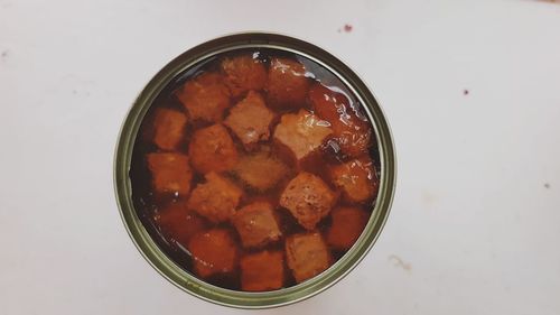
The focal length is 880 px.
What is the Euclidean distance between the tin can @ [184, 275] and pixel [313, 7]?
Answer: 91 millimetres or so.
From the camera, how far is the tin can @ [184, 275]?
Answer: Around 234 millimetres.
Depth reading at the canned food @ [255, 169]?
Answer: 242 millimetres.
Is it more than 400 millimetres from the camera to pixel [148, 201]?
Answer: no
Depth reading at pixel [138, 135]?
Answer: The camera is 239 millimetres from pixel [138, 135].
